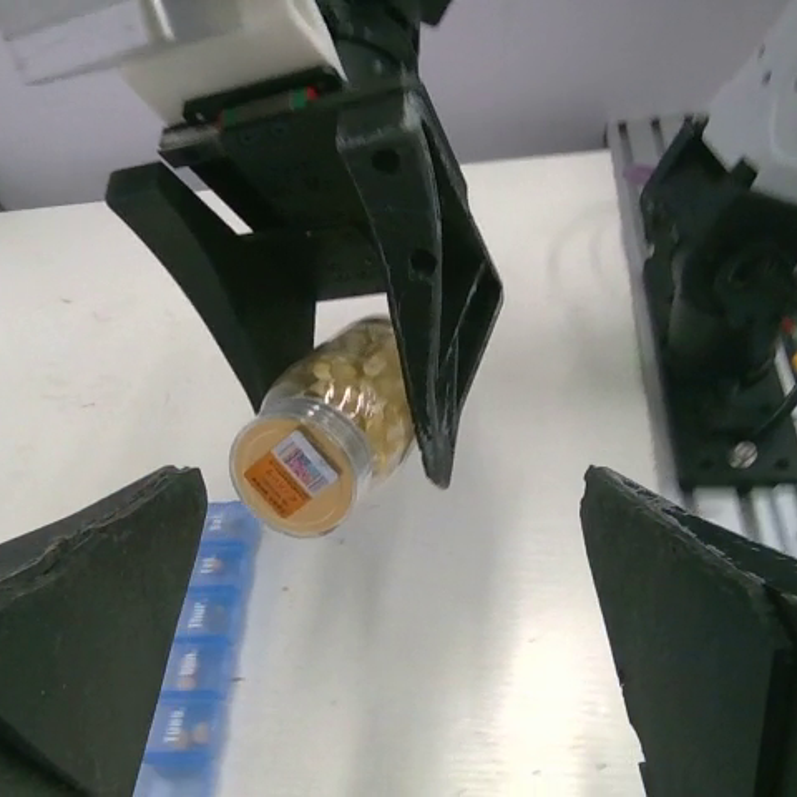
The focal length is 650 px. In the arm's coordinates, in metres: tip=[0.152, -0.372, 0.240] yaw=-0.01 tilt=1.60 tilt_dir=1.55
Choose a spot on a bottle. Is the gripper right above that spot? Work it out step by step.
Bottle: pixel (329, 435)
Where the gripper would land: (484, 741)
Offset right in the image: about -0.019 m
Offset up in the image: about 0.028 m
Image right, in the arm's axes = (cos(yaw), sin(yaw)) = (cos(-0.01), sin(-0.01)) = (1.000, -0.010)
Image up, in the arm's axes = (-sin(yaw), cos(yaw)) = (0.010, 1.000)
Move = offset right * image right + offset up * image up = -0.019 * (1.000, -0.010) + 0.028 * (0.010, 1.000) = (-0.019, 0.028) m
New position = tip + move = (0.152, -0.372) + (-0.019, 0.028) = (0.133, -0.344) m
Distance to move = sqrt((-0.019)^2 + 0.028^2) = 0.034 m
Lined up (within 0.02 m)? 0.034 >= 0.02, so no
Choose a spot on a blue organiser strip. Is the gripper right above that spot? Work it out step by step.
Blue organiser strip: pixel (185, 739)
Where the gripper would land: (484, 741)
Offset right in the image: about -0.144 m
Offset up in the image: about 0.002 m
Image right, in the arm's axes = (cos(yaw), sin(yaw)) = (cos(-0.01), sin(-0.01)) = (1.000, -0.010)
Image up, in the arm's axes = (-sin(yaw), cos(yaw)) = (0.010, 1.000)
Move = offset right * image right + offset up * image up = -0.144 * (1.000, -0.010) + 0.002 * (0.010, 1.000) = (-0.144, 0.003) m
New position = tip + move = (0.152, -0.372) + (-0.144, 0.003) = (0.008, -0.369) m
Distance to move = sqrt((-0.144)^2 + 0.003^2) = 0.144 m
Lined up (within 0.02 m)? 0.144 >= 0.02, so no
